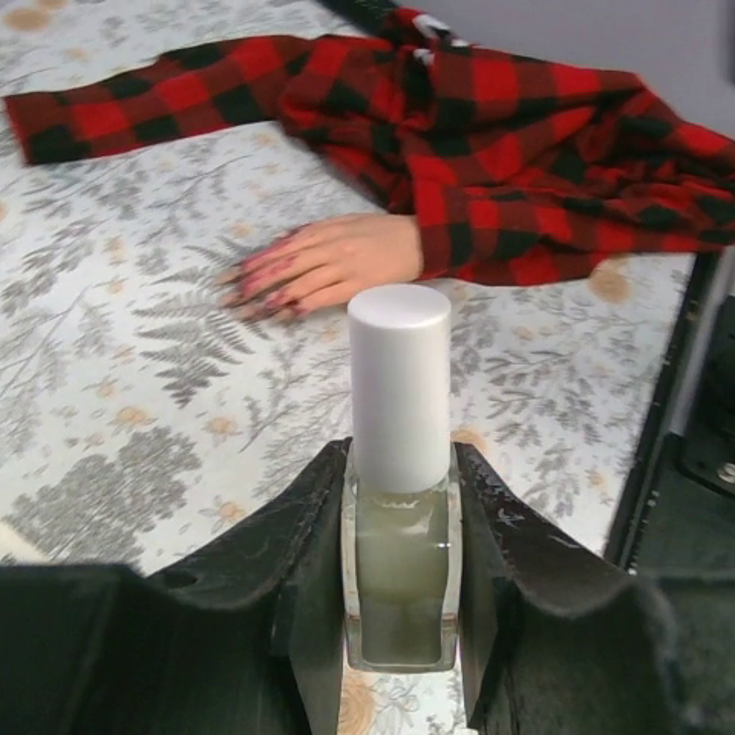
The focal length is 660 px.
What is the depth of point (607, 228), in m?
0.584
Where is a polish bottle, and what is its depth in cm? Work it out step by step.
Pixel: (401, 521)
Edge pixels: (401, 285), (401, 672)
Span in pixels = 672 − 285 = 387 px
Physical span ≈ 6.6 cm
Depth = focal length × physical span ÷ span in pixels = 660 × 6.6 ÷ 387 = 11.3 cm
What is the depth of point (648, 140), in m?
0.606
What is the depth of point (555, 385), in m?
0.516
